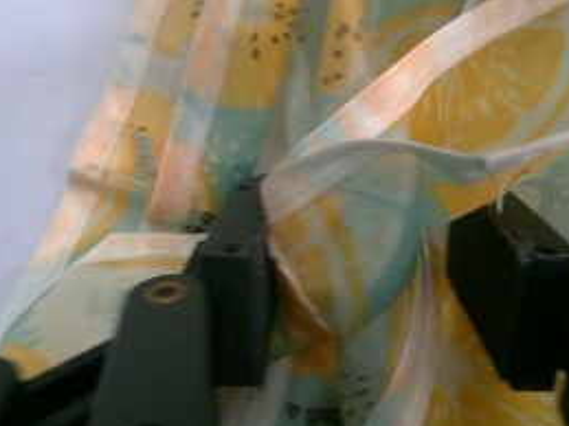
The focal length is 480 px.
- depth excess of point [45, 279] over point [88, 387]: 2.9 cm
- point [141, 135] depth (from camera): 10.2 cm
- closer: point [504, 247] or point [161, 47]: point [504, 247]
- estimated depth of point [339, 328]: 8.8 cm
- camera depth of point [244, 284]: 7.6 cm
